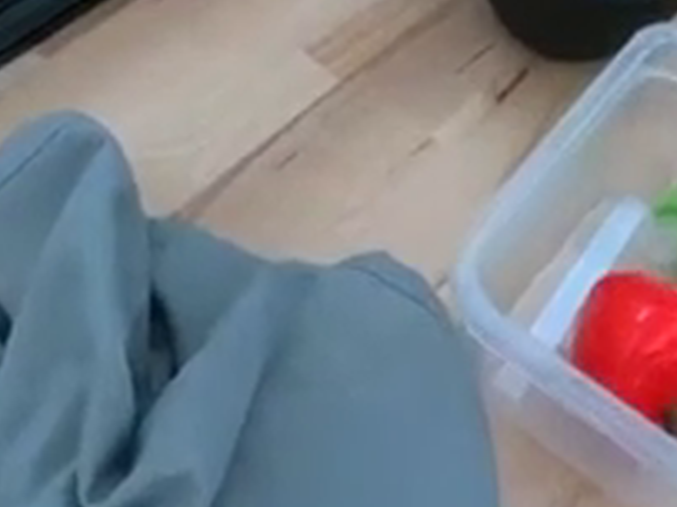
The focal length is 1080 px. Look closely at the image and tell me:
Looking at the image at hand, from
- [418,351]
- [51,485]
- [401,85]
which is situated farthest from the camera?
[401,85]

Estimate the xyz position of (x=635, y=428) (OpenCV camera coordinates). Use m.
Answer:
(0.090, 0.053, 0.326)

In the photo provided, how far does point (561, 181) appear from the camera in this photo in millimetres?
403

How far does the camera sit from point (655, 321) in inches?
14.40

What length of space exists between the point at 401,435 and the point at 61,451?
0.340ft

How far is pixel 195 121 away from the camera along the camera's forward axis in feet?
1.463

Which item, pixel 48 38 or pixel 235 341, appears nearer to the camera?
pixel 235 341

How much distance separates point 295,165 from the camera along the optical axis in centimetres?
44.4

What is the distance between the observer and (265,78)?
0.466m

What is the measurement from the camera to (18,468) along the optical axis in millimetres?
299

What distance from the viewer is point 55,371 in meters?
0.311

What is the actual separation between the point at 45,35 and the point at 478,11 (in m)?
0.194

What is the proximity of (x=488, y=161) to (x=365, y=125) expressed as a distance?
2.13 inches

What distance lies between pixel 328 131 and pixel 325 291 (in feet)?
0.374

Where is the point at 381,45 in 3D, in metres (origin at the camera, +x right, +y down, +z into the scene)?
(0.018, -0.089, 0.490)

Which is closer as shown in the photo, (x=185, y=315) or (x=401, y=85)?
(x=185, y=315)

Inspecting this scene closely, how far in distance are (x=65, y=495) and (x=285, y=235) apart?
0.535 ft

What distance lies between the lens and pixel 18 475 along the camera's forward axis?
298 mm

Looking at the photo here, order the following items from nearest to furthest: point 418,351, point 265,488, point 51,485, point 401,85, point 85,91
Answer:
1. point 51,485
2. point 265,488
3. point 418,351
4. point 85,91
5. point 401,85

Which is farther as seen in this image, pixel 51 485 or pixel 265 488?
pixel 265 488

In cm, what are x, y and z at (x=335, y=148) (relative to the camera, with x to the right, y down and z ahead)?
(-0.2, -4.2, 45.2)

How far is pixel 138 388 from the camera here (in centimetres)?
30.7

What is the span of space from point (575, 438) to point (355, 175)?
14.2 cm
